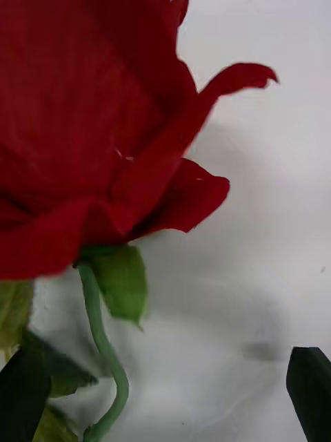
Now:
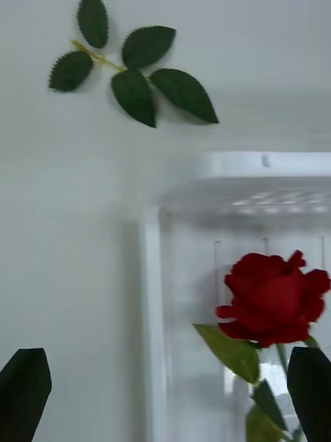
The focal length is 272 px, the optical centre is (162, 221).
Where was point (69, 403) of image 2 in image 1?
out of view
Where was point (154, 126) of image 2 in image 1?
out of view
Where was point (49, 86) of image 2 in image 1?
out of view
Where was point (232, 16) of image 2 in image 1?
out of view
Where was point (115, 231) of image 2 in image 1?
out of view
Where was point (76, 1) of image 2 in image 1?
out of view
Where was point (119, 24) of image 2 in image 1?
out of view
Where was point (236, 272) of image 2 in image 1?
out of view
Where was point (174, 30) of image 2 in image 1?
out of view
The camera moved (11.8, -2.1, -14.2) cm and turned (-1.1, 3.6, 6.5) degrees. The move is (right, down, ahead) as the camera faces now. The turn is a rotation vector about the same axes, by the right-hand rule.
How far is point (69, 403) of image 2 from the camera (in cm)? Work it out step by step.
In image 1: out of view, so can't triangulate
Depth ≈ 25.5 cm
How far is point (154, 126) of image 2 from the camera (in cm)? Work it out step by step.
In image 1: out of view, so can't triangulate
Depth ≈ 25.7 cm
